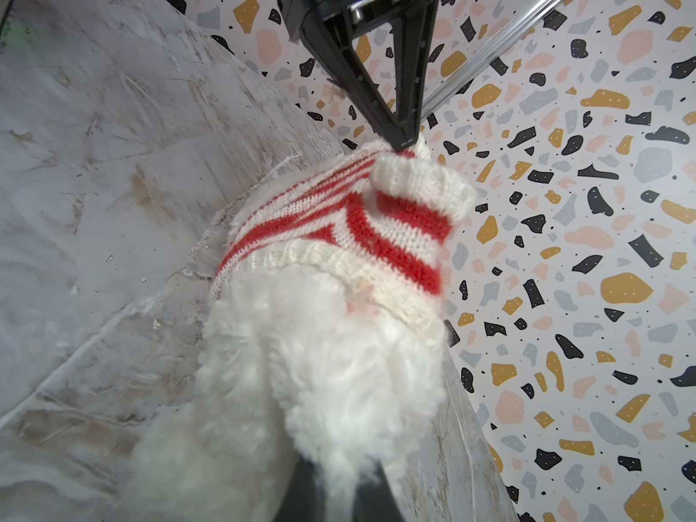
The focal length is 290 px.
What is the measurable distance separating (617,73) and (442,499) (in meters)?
0.792

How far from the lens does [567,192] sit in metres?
0.622

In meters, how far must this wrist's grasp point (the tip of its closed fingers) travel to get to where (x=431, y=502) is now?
0.368

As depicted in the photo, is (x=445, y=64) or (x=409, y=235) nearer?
(x=409, y=235)

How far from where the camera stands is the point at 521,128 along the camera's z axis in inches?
27.15

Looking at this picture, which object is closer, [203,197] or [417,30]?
[417,30]

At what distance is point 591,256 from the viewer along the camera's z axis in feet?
1.912

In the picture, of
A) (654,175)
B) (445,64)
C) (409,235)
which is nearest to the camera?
(409,235)

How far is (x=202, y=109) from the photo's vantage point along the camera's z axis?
371 mm

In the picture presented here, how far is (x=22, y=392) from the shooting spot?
5.76 inches

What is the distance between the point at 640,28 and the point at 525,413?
0.742m

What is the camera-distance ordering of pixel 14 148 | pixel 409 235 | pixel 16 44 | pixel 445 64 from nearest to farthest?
pixel 409 235
pixel 14 148
pixel 16 44
pixel 445 64

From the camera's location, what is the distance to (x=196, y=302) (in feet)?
0.801

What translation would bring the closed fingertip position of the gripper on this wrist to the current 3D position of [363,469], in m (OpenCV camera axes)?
(0.008, -0.004, -0.025)

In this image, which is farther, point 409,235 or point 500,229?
point 500,229

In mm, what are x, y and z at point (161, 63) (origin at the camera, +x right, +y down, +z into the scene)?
(-230, -227, 349)

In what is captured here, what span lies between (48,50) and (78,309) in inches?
8.97

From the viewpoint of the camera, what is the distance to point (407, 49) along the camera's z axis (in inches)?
6.06

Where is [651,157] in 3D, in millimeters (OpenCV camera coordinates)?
(554, -178, 556)

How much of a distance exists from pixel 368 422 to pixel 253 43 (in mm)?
690

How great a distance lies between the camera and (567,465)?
0.549 m

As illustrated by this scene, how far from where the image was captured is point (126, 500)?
6.25 inches

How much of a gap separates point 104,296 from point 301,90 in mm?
628

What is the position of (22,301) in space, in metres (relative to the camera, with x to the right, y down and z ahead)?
(-0.186, 0.021, 0.161)

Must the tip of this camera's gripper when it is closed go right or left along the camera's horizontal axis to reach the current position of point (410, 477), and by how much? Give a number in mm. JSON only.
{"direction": "right", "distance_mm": 78}

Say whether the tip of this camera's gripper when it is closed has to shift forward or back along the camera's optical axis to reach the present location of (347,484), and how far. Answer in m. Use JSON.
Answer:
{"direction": "back", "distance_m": 0.029}

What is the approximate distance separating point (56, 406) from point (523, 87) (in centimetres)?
90.8
